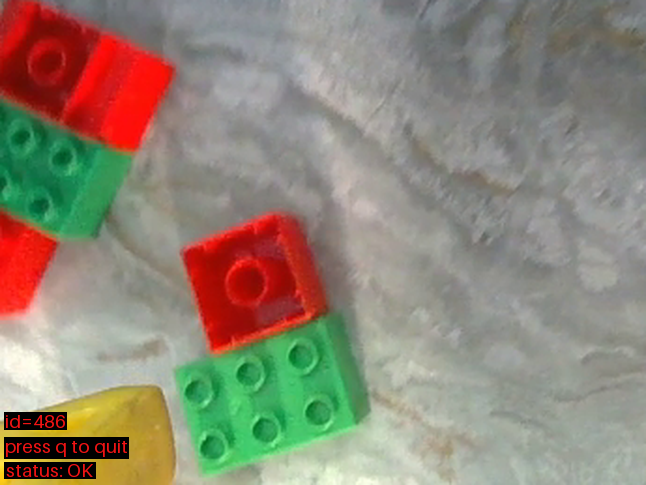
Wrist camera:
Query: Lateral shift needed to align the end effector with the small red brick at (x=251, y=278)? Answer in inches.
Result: It's 2.1 inches to the left.
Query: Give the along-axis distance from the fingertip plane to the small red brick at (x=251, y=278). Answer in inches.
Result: The small red brick at (x=251, y=278): 4.2 inches.
